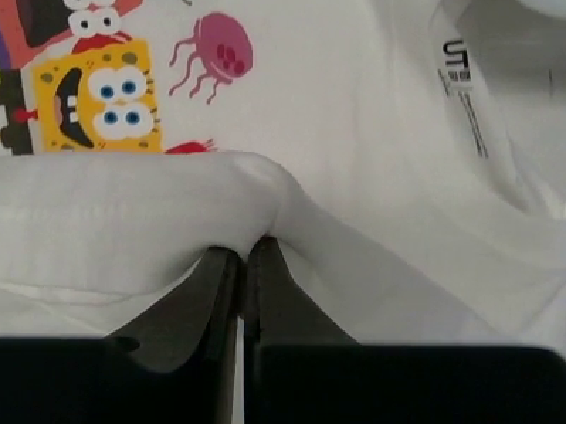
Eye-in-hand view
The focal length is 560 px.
<question>Depth order question: does the cartoon figures at (88, 90) come after the surface at (559, 399) going away from the camera? Yes or no? It may not be in the frame, in which case answer "None".</question>
<answer>Yes</answer>
<question>Say which is nearer to the lens: the surface at (73, 90) or the surface at (261, 229). Reply in plain English.</question>
<answer>The nearer one is the surface at (261, 229).</answer>
